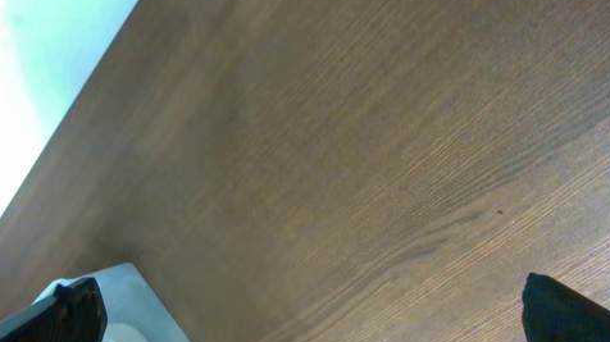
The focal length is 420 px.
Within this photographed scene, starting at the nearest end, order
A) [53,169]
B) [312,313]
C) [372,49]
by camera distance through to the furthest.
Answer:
[372,49] → [312,313] → [53,169]

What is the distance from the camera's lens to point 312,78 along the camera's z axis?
0.40 meters

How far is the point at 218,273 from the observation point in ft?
1.57

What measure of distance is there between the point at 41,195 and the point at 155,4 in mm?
331

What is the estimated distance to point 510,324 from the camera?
1.170 ft

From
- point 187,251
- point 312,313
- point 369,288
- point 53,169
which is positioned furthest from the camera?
point 53,169

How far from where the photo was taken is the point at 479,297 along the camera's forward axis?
1.195ft

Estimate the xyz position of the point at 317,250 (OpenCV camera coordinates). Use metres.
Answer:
(0.012, 0.079, 0.424)

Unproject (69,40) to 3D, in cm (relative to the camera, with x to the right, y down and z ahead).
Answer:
(-27.0, -15.0, 46.6)

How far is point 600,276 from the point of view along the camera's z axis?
0.33 m

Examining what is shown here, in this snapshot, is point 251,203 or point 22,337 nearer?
point 22,337

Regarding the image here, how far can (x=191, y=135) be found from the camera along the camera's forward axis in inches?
18.59

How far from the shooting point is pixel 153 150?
49.9 cm

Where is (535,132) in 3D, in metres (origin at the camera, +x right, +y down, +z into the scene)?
(0.184, -0.031, 0.330)

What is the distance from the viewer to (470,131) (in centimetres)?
35.0

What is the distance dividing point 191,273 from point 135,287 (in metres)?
0.07

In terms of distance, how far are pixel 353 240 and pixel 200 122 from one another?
0.21 m

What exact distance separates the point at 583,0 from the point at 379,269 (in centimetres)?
27.8

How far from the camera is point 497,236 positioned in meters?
0.35

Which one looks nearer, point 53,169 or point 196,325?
point 196,325

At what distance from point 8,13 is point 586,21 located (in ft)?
1.68

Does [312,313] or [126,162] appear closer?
[312,313]

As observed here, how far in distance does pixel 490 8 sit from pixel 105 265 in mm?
537
